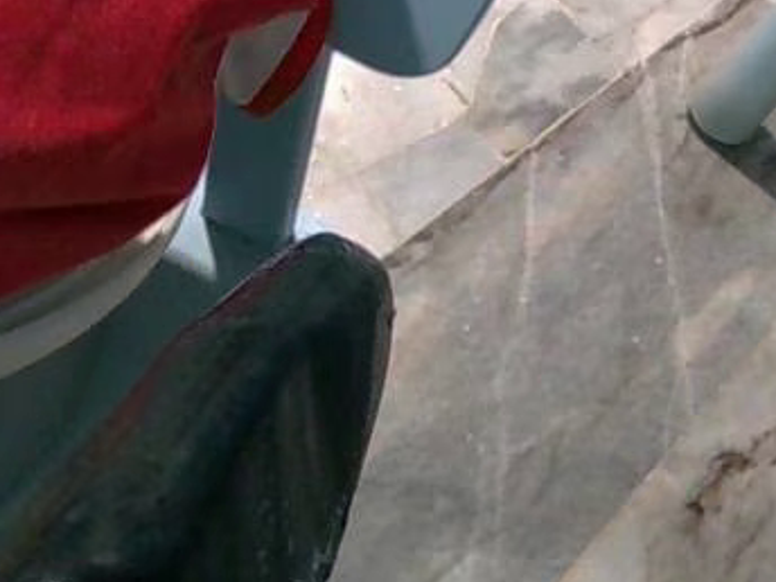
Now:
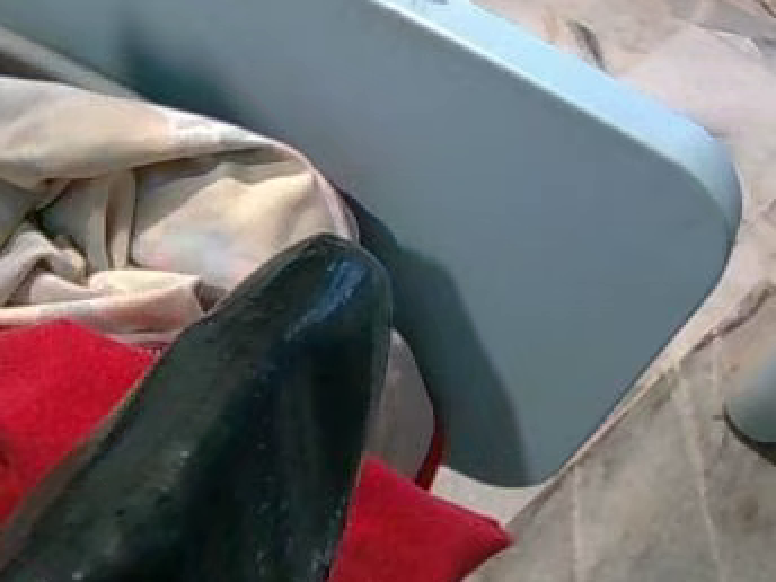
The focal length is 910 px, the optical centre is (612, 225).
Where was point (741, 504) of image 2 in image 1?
[695, 199]
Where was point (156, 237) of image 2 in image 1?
out of view
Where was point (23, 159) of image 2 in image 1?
out of view
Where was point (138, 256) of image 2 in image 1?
out of view
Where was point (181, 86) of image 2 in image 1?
out of view
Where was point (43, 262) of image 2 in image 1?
out of view
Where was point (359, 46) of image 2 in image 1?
out of view
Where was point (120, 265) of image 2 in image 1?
out of view
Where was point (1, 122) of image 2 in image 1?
out of view
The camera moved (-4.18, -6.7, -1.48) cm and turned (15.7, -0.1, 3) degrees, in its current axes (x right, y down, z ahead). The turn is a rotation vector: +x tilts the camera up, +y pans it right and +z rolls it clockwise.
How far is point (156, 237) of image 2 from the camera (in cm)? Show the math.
Same point in image 1: out of view, so can't triangulate
Estimated depth ≈ 24.8 cm
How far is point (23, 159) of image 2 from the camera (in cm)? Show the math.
Same point in image 1: out of view, so can't triangulate
Estimated depth ≈ 24.2 cm
